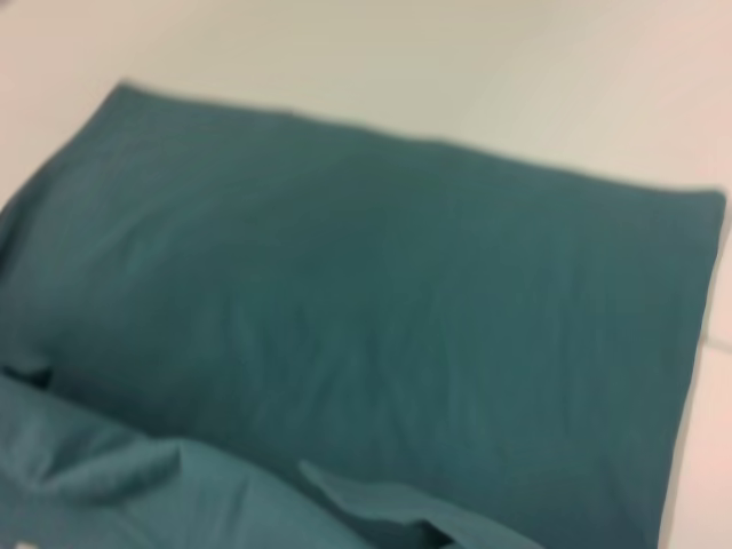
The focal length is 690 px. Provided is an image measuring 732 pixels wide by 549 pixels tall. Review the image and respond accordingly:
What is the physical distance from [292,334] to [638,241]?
23.5cm

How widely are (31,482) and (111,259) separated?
17.6 centimetres

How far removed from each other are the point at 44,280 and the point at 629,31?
51.5cm

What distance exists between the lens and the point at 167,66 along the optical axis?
67.8 centimetres

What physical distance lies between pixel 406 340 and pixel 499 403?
2.79 inches

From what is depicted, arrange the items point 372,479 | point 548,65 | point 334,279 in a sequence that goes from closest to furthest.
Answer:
point 372,479 → point 334,279 → point 548,65

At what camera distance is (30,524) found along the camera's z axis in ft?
1.277

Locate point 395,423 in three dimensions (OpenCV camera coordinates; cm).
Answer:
(1.3, 8.5, 39.9)

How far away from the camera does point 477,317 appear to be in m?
0.438

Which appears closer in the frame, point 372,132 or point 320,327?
point 320,327

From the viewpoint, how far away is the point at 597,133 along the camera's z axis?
53.0 cm

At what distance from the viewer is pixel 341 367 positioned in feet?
1.406

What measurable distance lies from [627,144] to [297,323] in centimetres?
27.8

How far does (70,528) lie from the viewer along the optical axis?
383 mm

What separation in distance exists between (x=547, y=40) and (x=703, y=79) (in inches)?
5.28

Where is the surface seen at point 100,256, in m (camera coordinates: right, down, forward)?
(-0.203, -0.015, 0.519)

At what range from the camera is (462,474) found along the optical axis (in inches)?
14.75

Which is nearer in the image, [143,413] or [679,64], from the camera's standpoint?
[143,413]

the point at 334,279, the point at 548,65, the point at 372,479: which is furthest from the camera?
the point at 548,65

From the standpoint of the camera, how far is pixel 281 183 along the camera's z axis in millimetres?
546

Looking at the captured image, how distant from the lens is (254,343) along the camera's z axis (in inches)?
17.72

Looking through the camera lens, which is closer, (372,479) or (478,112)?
(372,479)

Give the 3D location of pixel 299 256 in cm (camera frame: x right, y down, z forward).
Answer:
(-5.3, -1.4, 49.3)
